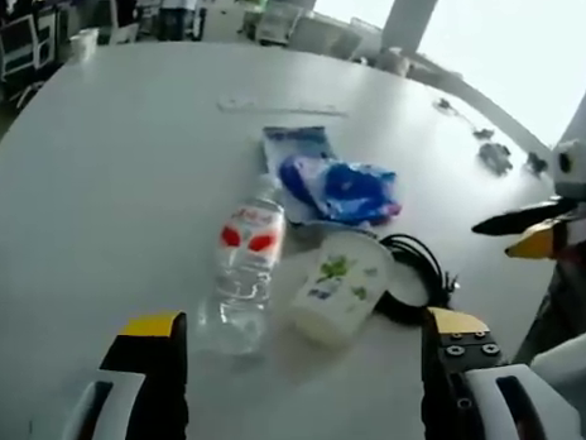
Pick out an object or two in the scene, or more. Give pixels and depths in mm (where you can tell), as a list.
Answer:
- thin white strip (283,108): 508 mm
- flat blue pouch (296,139): 406 mm
- white cup (334,287): 191 mm
- blue packet (344,187): 325 mm
- clear water bottle (241,269)
- coiled black cable (419,269)

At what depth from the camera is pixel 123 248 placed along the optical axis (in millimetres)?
219

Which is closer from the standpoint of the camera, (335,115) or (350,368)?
(350,368)

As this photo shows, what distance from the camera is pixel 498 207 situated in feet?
1.641

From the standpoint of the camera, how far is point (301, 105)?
0.543 m

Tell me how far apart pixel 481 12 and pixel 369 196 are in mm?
2711

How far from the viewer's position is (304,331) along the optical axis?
0.216 meters

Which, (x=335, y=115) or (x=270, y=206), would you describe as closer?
(x=270, y=206)

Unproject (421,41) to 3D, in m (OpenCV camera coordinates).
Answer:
(1.363, -1.867, 2.134)

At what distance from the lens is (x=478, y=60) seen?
169.6cm

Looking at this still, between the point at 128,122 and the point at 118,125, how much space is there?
0.019 metres

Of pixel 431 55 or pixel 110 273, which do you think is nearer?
pixel 110 273

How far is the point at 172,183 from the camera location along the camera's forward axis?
29.3cm

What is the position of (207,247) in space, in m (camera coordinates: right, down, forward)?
(-0.083, 0.027, 0.251)

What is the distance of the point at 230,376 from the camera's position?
176 mm

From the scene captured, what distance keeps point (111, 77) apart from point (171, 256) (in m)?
0.519

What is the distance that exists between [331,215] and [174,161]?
0.210 m

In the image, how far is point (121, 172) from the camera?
0.921 feet
